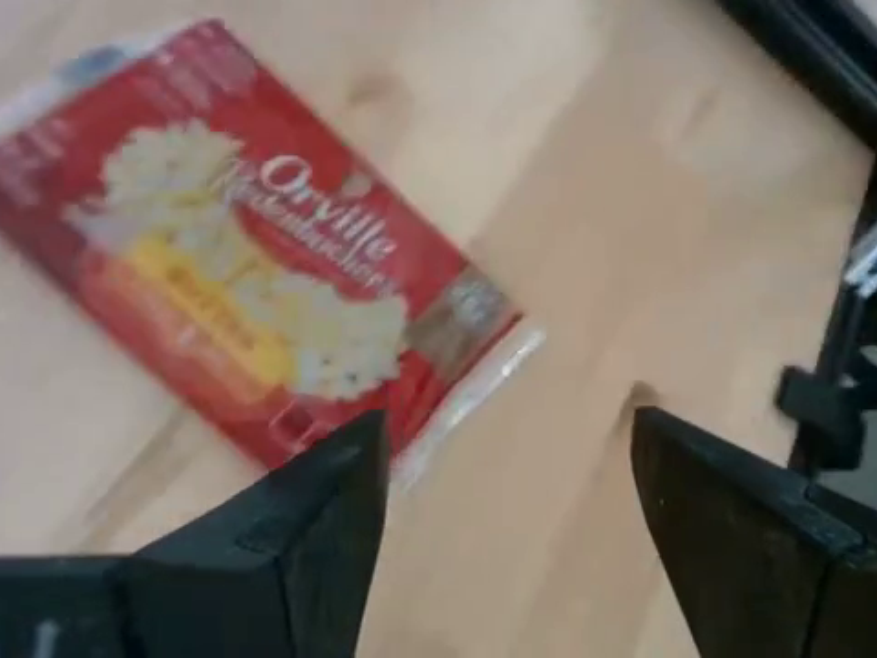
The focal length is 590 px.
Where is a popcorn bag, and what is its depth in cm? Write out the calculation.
Position in the image: (225, 236)
Edges: (54, 76), (436, 438)
Apparent size = √((436 - 54)² + (438 - 76)²) = 526 px
Physical size ≈ 17.7 cm
Distance from the camera = focal length × physical size / apparent size = 590 × 17.7 / 526 = 19.9 cm
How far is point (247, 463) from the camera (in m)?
0.185
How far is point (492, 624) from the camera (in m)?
0.201
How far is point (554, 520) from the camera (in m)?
0.221
